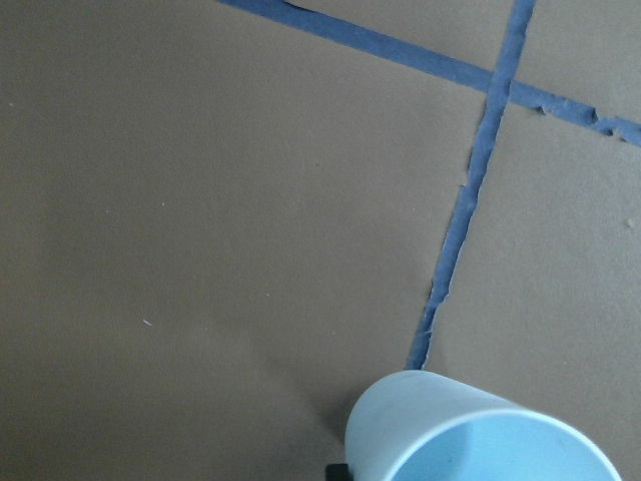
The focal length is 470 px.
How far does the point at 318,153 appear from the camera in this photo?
0.666 ft

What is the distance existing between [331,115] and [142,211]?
0.296ft

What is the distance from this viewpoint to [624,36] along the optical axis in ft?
0.702

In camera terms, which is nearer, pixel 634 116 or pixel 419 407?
pixel 419 407

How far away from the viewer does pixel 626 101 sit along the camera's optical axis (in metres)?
0.216

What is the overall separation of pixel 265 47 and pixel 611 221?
6.97 inches

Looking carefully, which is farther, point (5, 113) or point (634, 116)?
point (634, 116)

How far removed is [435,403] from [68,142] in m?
0.182

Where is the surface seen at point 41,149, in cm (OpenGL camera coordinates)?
(-11.5, 3.9, -19.2)

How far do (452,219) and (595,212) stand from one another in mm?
69

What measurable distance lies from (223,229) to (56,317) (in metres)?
0.079

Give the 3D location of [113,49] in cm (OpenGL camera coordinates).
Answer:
(-8.6, 8.0, -19.2)

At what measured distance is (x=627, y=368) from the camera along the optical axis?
223 mm

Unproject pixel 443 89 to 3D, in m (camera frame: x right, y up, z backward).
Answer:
(0.054, 0.068, -0.207)

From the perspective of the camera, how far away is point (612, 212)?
0.715 ft

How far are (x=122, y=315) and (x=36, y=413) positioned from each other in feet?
0.180

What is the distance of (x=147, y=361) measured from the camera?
0.656ft

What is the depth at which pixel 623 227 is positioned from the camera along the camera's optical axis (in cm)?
21.9

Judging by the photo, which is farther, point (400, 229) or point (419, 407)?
point (400, 229)

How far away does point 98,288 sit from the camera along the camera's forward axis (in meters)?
0.197

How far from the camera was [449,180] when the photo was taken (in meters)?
0.209
